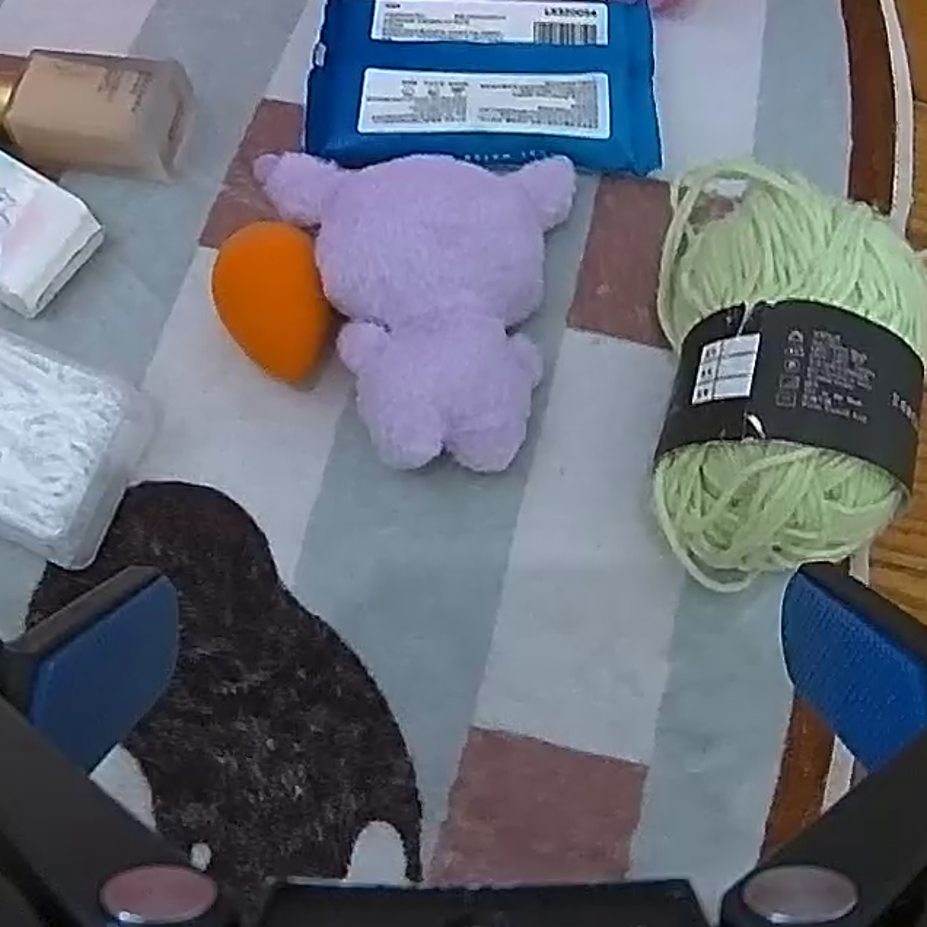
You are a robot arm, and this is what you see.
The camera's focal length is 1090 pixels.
To close the gap between the orange sponge and the purple plush toy by moving only the purple plush toy, which way should the arm slide it in the image, right or left? Answer: left
Would the orange sponge get closer to the centre if the camera's view shifted right? Answer: no
